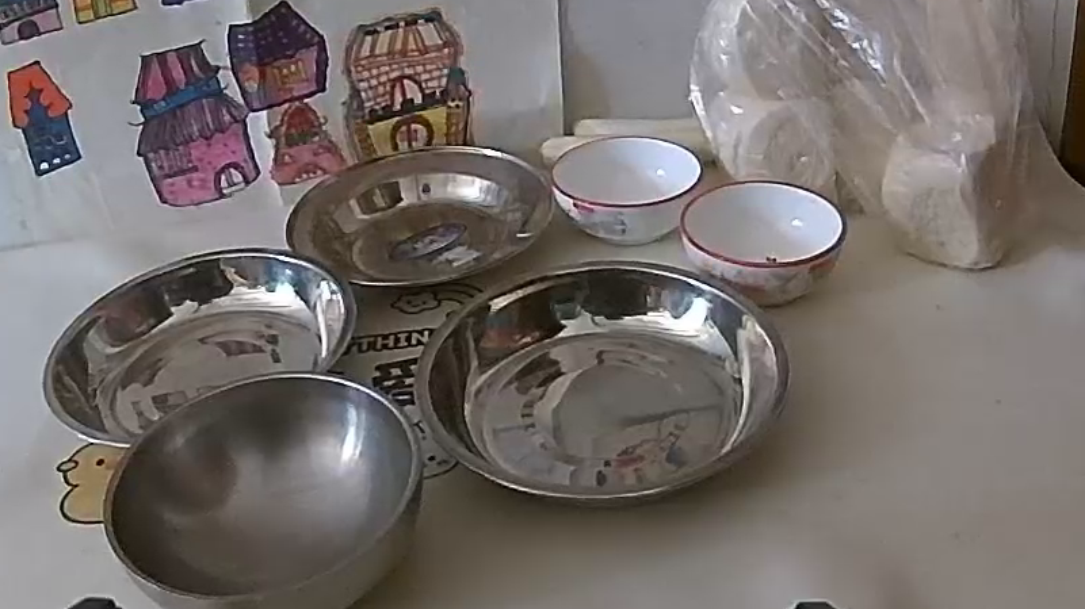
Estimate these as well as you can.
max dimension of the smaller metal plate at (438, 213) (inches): 6.3
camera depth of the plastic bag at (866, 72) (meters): 0.494
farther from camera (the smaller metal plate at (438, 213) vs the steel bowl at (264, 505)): smaller metal plate
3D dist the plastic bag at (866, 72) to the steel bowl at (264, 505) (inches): 15.1
